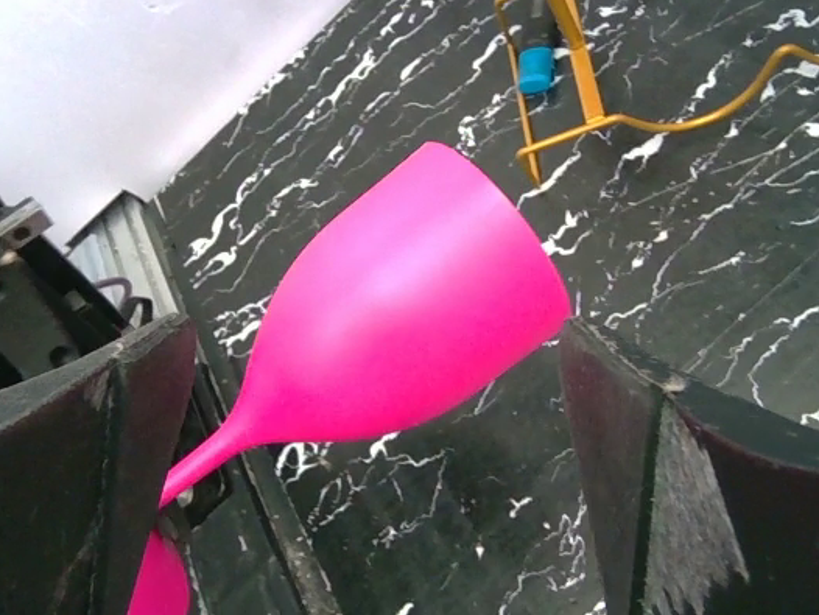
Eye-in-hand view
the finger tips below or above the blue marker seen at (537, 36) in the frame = below
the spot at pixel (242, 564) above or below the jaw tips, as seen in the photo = below
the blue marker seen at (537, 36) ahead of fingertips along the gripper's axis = 38.2 cm
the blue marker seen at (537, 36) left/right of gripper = right
